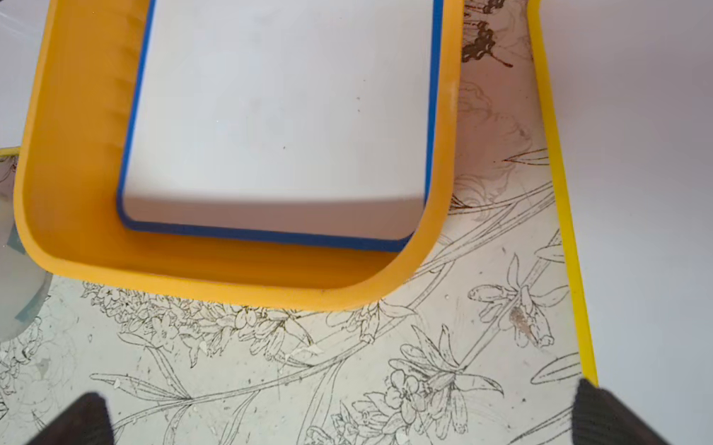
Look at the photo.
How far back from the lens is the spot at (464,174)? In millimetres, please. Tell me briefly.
Around 251 millimetres.

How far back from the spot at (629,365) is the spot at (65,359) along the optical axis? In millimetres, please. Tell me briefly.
Approximately 118 millimetres.

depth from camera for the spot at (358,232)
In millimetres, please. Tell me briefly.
Maybe 254 millimetres.

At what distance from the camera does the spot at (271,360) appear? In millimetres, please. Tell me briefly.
Roughly 281 millimetres.

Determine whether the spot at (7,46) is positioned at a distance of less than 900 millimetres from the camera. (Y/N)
Y

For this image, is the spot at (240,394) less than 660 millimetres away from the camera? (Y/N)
Y

